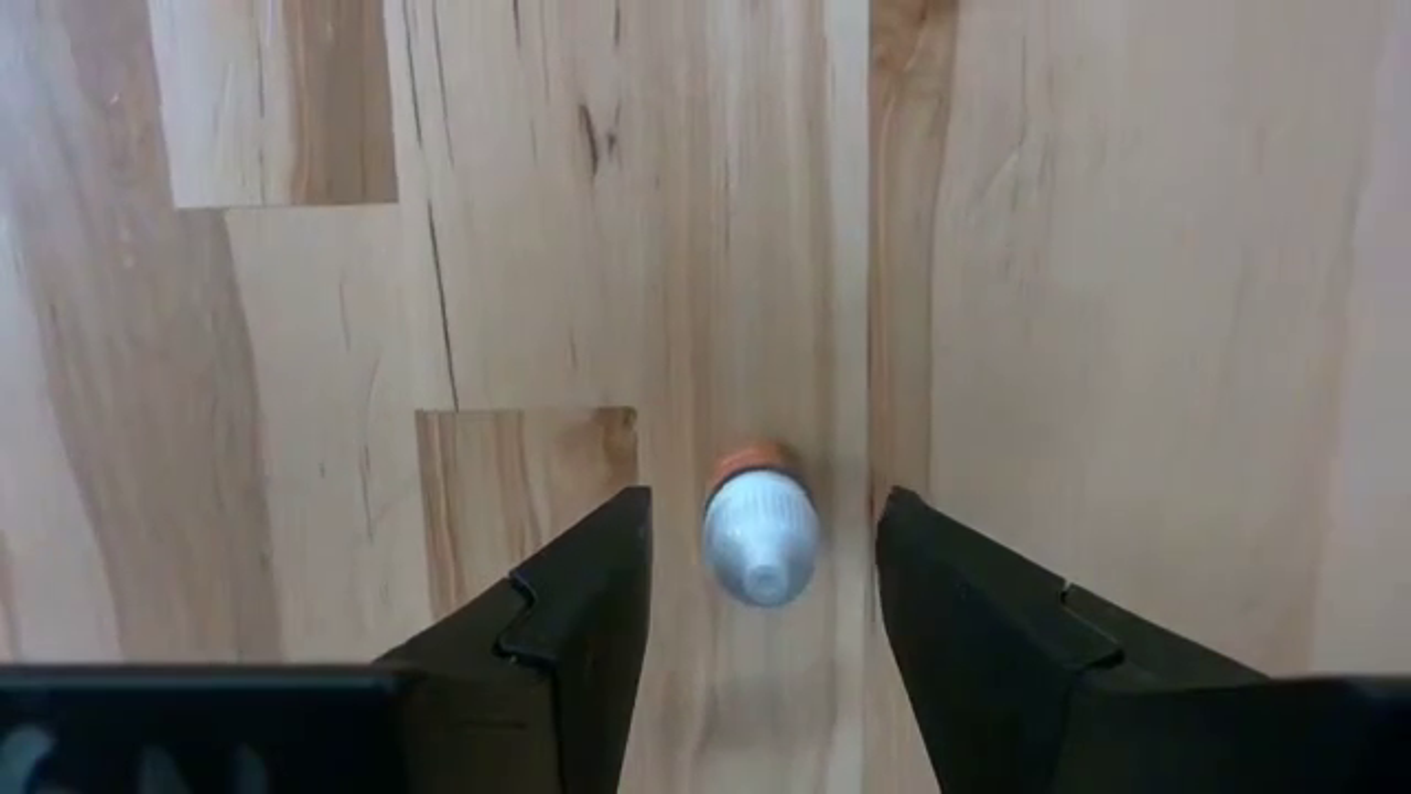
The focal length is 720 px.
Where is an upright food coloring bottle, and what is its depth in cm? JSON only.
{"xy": [759, 526], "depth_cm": 11.0}
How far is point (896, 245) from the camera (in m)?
0.14
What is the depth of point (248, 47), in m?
0.14
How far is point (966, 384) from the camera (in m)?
0.15
